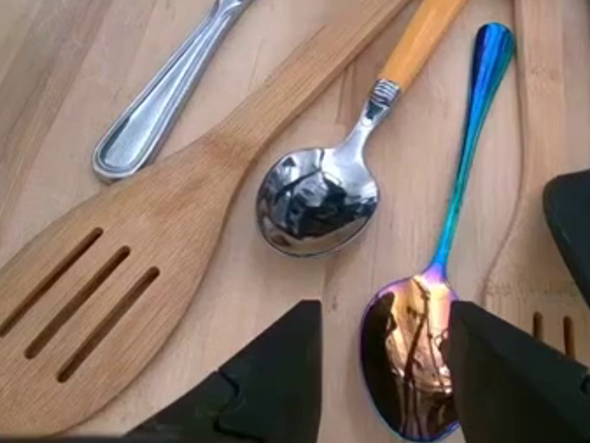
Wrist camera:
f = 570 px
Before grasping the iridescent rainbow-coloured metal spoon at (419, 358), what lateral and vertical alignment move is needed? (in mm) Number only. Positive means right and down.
[+15, +40]

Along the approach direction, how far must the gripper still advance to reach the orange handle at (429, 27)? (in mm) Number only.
179

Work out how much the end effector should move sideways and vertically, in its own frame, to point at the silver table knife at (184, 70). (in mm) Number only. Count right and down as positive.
[-73, -38]

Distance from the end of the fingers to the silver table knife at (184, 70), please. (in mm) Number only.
166

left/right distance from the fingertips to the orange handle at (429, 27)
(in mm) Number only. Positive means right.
+31

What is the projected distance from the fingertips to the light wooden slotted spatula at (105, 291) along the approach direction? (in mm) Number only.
66

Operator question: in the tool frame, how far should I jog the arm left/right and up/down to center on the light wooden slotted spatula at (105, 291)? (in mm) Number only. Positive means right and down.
[-84, +24]

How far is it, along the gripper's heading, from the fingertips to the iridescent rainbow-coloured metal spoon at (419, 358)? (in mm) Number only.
53

